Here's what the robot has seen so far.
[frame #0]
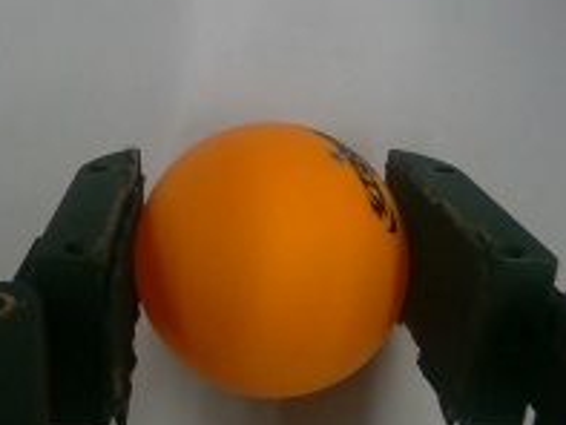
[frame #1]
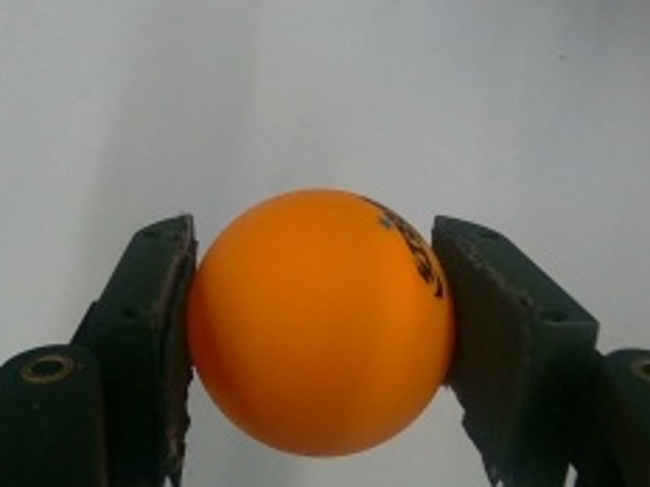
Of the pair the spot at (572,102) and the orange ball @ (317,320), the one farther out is the spot at (572,102).
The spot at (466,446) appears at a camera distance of 0.241 metres.
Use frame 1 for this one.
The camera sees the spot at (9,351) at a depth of 0.272 metres.
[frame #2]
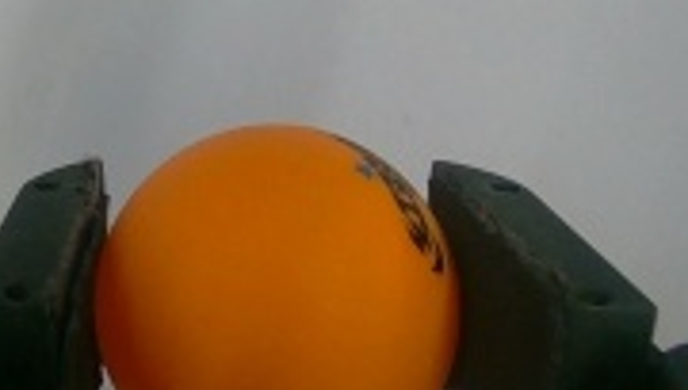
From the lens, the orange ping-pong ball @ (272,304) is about 0.070 metres away.
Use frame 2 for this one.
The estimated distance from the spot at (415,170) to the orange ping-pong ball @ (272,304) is 0.201 metres.
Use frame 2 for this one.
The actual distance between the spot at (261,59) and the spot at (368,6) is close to 0.039 metres.
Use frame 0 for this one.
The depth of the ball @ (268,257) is 0.070 metres.
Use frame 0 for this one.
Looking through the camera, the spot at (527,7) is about 0.131 metres away.
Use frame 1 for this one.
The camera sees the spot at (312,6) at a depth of 0.293 metres.
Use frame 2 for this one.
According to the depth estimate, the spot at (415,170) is 0.269 metres from the camera.
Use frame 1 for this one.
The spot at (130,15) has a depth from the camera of 0.305 metres.
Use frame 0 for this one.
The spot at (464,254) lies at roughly 0.072 metres from the camera.
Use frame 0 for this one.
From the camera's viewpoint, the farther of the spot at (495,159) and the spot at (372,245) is the spot at (495,159).
